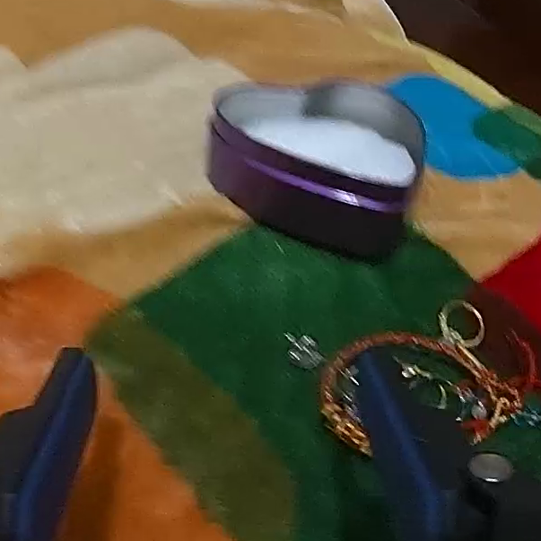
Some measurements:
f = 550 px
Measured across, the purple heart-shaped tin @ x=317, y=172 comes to 9.0 cm.
